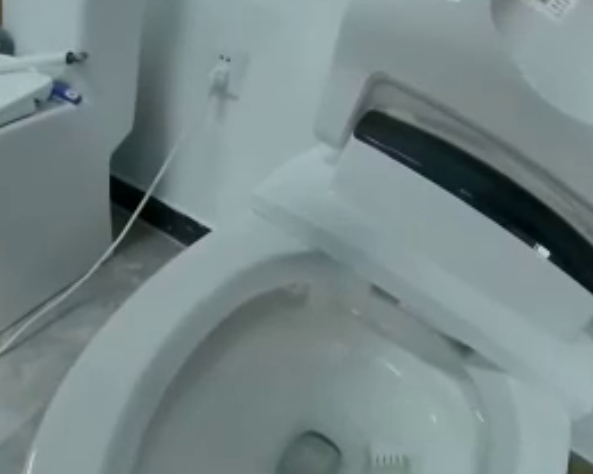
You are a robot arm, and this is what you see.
Operator: Which has the lower depth value, the spot at column 110, row 456 or the spot at column 505, row 288?
a: the spot at column 505, row 288
b: the spot at column 110, row 456
Robot: b
Operator: What distance separates the white toilet bowl @ column 183, row 388 from the camera?
a: 13 cm
b: 28 cm
Robot: b
Operator: What is the depth value of the spot at column 140, row 162?
a: 27 cm
b: 49 cm
c: 88 cm
Robot: c
